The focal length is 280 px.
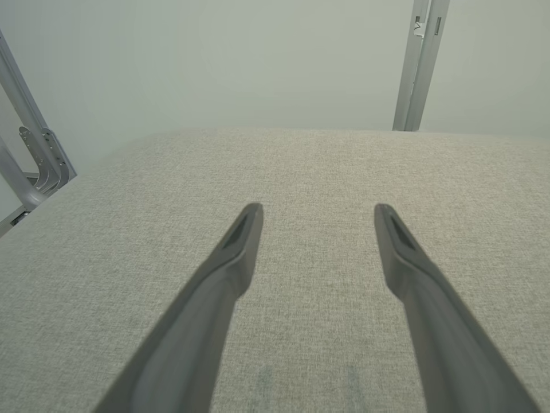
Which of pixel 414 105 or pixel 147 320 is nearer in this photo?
pixel 147 320

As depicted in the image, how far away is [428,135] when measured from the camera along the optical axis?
0.403 m

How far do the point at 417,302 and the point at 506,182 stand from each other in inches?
11.76

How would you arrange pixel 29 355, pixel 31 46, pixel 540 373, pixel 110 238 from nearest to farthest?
pixel 540 373 < pixel 29 355 < pixel 110 238 < pixel 31 46

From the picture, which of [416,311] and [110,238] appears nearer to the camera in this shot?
[416,311]

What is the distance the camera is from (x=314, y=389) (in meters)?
0.157

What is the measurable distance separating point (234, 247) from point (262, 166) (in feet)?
0.850

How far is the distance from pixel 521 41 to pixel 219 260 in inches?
31.82

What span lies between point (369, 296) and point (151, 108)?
2.529ft

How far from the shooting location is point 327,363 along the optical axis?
16.5cm

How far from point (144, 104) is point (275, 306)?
0.749m

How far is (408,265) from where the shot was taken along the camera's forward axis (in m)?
0.074

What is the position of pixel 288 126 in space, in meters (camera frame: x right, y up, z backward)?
(0.038, 0.214, -0.740)

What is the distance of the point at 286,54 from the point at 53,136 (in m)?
0.726

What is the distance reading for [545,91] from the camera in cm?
57.6

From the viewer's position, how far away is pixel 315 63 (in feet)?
2.081

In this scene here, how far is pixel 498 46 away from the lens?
0.543 meters

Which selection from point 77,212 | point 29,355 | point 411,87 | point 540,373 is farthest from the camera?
point 411,87

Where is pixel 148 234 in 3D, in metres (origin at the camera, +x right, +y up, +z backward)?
(-0.110, -0.024, -0.263)

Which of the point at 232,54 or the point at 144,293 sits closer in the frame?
the point at 144,293

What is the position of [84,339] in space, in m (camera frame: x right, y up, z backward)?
(-0.122, -0.086, -0.195)

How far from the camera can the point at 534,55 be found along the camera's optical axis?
21.15 inches

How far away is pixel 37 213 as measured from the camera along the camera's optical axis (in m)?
0.327
